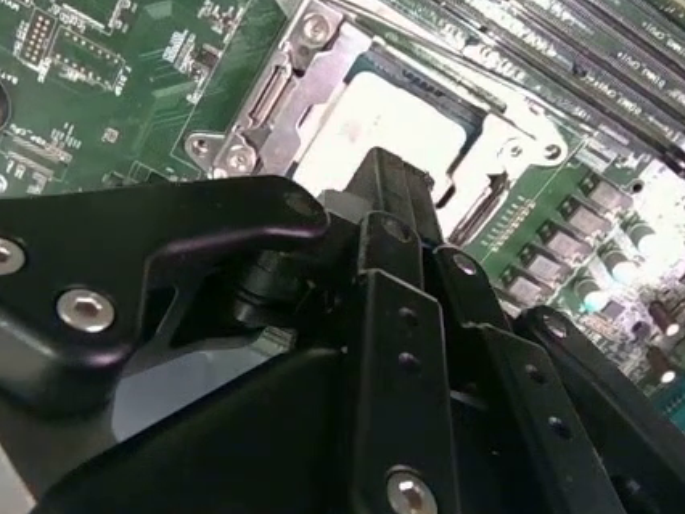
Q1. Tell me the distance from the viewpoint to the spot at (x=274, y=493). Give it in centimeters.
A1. 6.9 cm

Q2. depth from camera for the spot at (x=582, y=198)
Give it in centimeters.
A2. 20.5 cm

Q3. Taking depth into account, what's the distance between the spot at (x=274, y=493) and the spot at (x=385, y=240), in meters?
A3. 0.061 m

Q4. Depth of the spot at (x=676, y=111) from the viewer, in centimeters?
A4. 18.8 cm

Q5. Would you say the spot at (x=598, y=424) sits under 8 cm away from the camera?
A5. no

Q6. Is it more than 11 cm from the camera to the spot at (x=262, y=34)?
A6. yes

